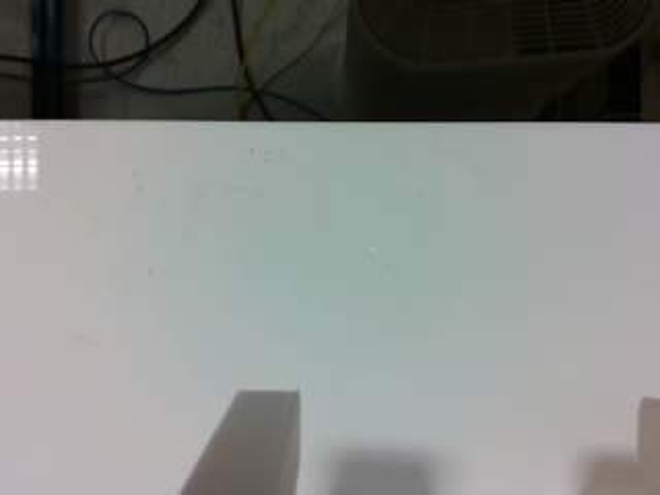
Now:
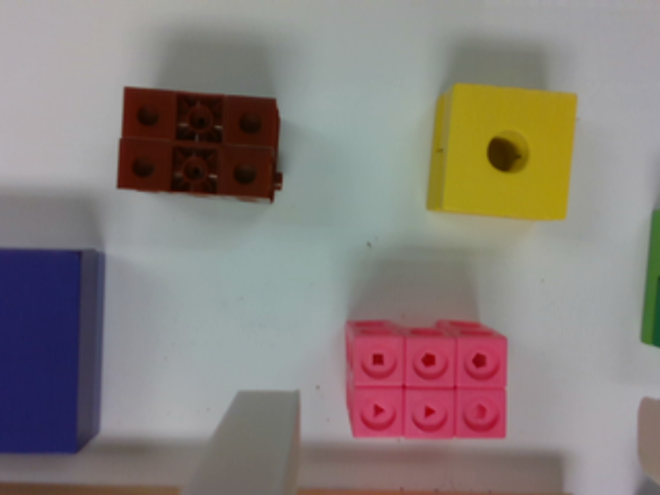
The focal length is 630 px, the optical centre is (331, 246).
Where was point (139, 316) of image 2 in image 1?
out of view
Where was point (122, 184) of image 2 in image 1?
out of view
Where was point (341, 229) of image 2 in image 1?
out of view
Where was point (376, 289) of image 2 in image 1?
out of view
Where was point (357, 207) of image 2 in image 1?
out of view
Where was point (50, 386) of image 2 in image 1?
out of view
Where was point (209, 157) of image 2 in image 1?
out of view
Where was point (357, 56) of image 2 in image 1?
[504, 471]
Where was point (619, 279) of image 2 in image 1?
out of view
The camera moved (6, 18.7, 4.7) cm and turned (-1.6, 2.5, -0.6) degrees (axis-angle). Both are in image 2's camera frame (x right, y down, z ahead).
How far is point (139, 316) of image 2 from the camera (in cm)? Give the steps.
In image 1: out of view, so can't triangulate
Estimated depth ≈ 27.6 cm
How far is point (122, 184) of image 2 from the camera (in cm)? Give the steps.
In image 1: out of view, so can't triangulate
Estimated depth ≈ 23.8 cm
